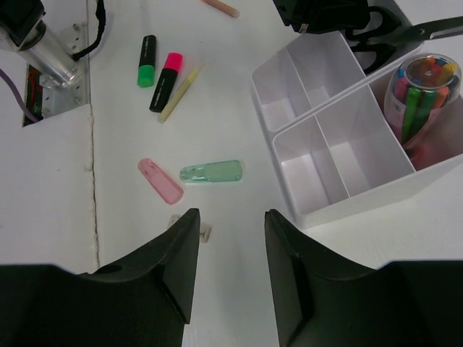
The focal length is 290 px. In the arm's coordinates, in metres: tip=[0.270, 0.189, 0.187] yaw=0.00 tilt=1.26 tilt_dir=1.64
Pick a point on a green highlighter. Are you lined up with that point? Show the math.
Green highlighter: at (224, 171)
Spot straight below the gripper: (269, 259)
Gap right in the image ≈ -0.051 m
Gap up in the image ≈ 0.113 m
Image right, in the arm's axes = (cos(yaw), sin(yaw)) = (cos(0.00), sin(0.00)) = (1.000, 0.000)
Image up, in the arm's axes = (-sin(yaw), cos(yaw)) = (0.000, 1.000)
Move = gap right × image right + gap up × image up = -0.051 × (1.000, 0.000) + 0.113 × (0.000, 1.000) = (-0.051, 0.113) m
New position = tip + move = (0.270, 0.189) + (-0.051, 0.113) = (0.219, 0.302) m
Length of the move = √((-0.051)² + 0.113²) = 0.124 m
Lined up (within 0.02 m)? 0.124 ≥ 0.02, so no
